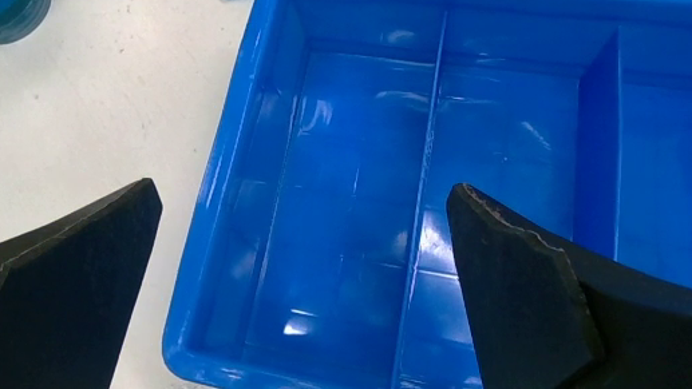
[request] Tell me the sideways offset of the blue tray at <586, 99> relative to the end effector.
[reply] 147 mm to the right
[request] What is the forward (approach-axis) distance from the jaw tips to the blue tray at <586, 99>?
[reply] 113 mm
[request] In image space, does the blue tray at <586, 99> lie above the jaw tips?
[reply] yes
